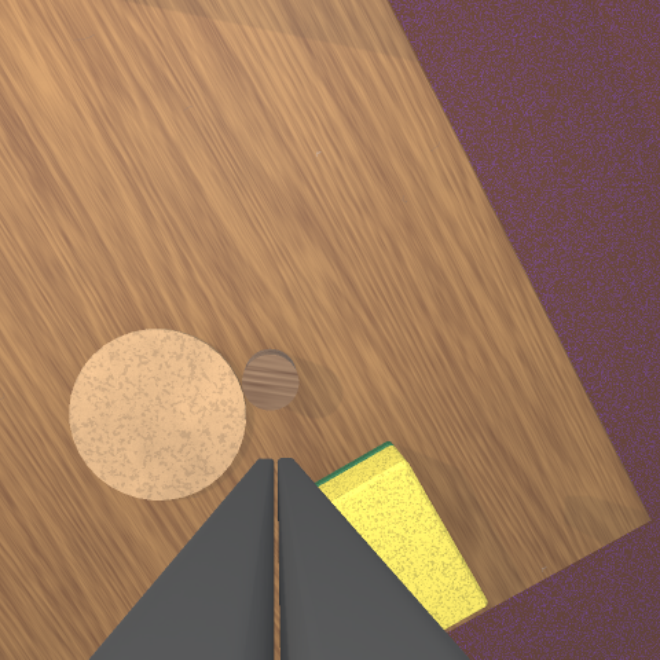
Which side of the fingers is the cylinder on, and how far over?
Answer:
left 3 mm
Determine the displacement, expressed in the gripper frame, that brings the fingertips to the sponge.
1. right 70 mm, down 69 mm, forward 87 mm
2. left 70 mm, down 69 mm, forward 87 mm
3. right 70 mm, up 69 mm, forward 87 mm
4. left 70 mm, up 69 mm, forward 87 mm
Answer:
1.
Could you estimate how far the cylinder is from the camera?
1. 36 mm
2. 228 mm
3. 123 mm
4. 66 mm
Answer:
2.
